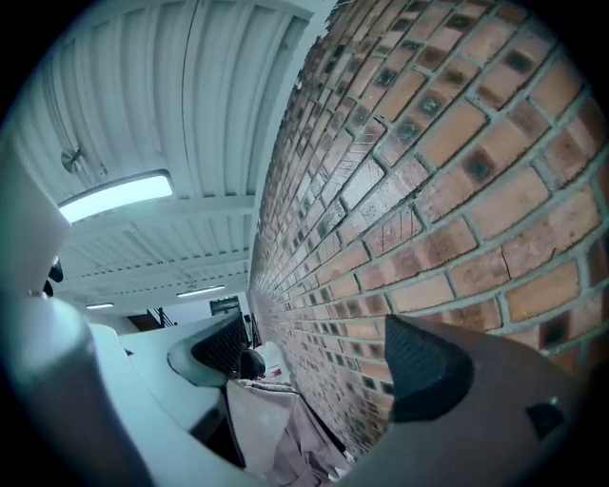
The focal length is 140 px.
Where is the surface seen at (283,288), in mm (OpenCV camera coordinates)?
(-162, 263, 884)

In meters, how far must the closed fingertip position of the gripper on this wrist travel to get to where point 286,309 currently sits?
0.863

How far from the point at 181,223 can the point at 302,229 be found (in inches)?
72.44

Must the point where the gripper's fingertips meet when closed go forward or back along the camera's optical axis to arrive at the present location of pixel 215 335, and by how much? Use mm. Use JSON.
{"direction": "back", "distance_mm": 55}

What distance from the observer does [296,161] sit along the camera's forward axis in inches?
19.95

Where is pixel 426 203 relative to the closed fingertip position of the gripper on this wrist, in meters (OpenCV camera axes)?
(0.186, -0.120, 0.071)

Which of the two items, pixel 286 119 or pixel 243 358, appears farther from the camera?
pixel 286 119

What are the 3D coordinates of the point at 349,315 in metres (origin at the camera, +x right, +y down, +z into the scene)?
(0.113, 0.188, 0.367)

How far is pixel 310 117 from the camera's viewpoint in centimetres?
38.2

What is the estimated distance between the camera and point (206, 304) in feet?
16.291

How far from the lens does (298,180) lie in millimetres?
511

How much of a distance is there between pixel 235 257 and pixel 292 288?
239.8 centimetres

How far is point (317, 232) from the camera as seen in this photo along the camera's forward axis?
1.489ft

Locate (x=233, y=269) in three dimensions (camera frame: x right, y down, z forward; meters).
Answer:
(-1.928, 0.575, 3.428)

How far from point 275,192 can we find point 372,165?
616 mm

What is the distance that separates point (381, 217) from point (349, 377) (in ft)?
1.732

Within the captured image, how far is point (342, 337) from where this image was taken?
0.410m

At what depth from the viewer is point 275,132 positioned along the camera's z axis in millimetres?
660

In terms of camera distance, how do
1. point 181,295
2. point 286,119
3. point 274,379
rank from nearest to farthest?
point 286,119 < point 274,379 < point 181,295

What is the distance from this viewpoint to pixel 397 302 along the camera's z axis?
242 millimetres

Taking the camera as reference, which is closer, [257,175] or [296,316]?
[296,316]

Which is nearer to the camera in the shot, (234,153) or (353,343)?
(353,343)

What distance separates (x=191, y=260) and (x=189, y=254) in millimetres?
212

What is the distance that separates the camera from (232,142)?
93.4 cm

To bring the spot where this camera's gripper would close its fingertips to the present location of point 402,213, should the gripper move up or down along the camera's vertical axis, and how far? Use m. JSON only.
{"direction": "up", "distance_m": 0.111}

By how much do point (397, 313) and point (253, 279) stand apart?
7.951 ft

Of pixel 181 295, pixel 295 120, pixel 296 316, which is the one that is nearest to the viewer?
pixel 295 120
